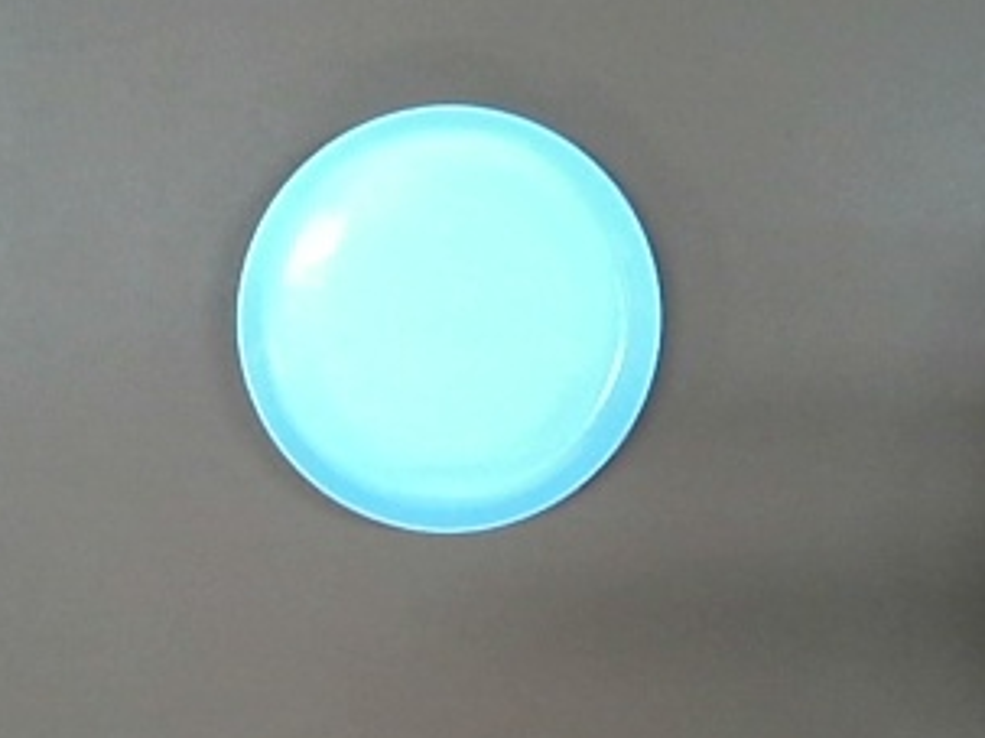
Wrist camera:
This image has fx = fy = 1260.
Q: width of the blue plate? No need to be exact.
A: Approximately 18cm.
